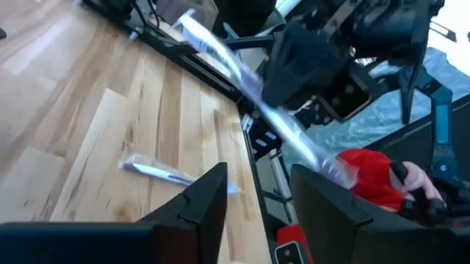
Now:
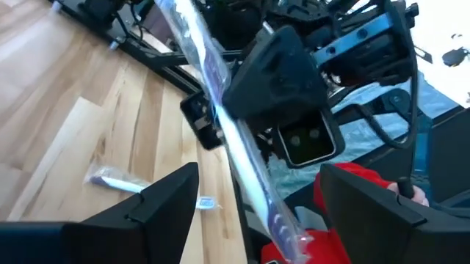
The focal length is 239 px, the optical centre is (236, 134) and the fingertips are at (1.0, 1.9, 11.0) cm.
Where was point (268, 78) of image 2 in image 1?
[290, 66]
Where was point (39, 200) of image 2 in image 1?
[81, 186]
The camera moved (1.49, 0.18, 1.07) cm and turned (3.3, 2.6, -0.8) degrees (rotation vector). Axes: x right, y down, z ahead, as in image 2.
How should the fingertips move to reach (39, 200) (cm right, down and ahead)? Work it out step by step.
Same point in image 1: (81, 186)
Lens distortion: small
With the camera's turn undone = (81, 186) rotated by (-3.3, -2.6, 0.8) degrees = (62, 200)
Shift in x = 62 - 39 = 23 px
Pixels from centre = 62 - 236 = -174 px
Depth = (focal length * move right - pixels from centre * move ahead) / shift = (239 * 1.49 - (-174) * 1.07) / 23 = (356.11 - (-186.18)) / 23 = 542.29 / 23 = 23.6 cm
Right of the camera ~ -19.8 cm
Down from the camera ~ 6.7 cm
Offset = (right, down, depth) - fingertips = (-19.8, 6.7, 23.6) - (1.0, 1.9, 11.0) = (-20.8, 4.8, 12.6) cm
Between the fingers? no
